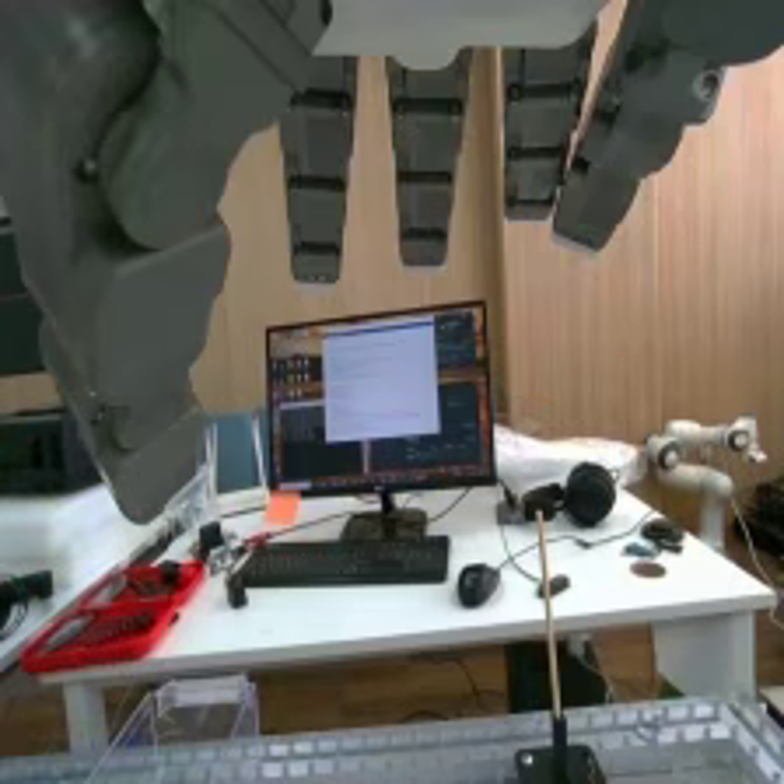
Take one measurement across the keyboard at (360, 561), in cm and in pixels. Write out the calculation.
Physical size ≈ 42.3 cm
Edge pixels: (242, 565), (445, 559)
Apparent size = √((445 − 242)² + (565 − 559)²) = 203 px
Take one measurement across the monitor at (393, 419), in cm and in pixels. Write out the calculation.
Physical size ≈ 53.0 cm
Edge pixels: (269, 432), (492, 410)
Apparent size = √((492 − 269)² + (432 − 410)²) = 224 px
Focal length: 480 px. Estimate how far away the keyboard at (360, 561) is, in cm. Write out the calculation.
Depth = focal length × physical size ÷ apparent size = 480 × 42.3 ÷ 203 = 100.0 cm
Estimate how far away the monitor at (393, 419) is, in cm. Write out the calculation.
Depth = focal length × physical size ÷ apparent size = 480 × 53.0 ÷ 224 = 113.6 cm
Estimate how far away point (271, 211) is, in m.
2.672
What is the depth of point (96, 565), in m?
1.087
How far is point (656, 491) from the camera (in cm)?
262.6
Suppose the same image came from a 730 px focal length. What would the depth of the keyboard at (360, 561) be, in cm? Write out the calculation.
Depth = focal length × physical size ÷ apparent size = 730 × 42.3 ÷ 203 = 152.1 cm
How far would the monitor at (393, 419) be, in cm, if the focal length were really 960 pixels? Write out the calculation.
Depth = focal length × physical size ÷ apparent size = 960 × 53.0 ÷ 224 = 227.1 cm
